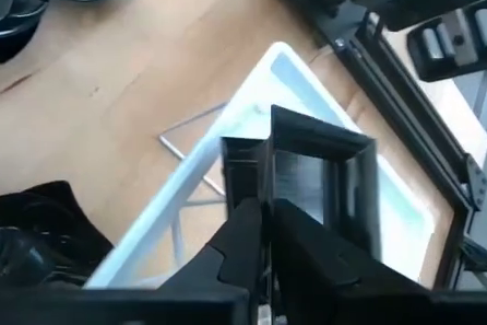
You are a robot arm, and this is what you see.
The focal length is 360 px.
### Robot, is the black squarish mini plate at column 320, row 175 under 20 mm from your finger tips?
no

